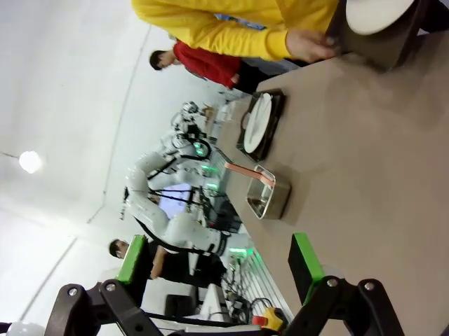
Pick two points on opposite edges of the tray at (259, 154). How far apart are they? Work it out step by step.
Actual span ≈ 28.9 cm
Edge pixels: (247, 156), (270, 90)
Span in pixels = √((270 − 247)² + (156 − 90)²) = 70 px
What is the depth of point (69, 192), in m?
4.25
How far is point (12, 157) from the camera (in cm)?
355.3
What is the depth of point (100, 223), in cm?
408.7
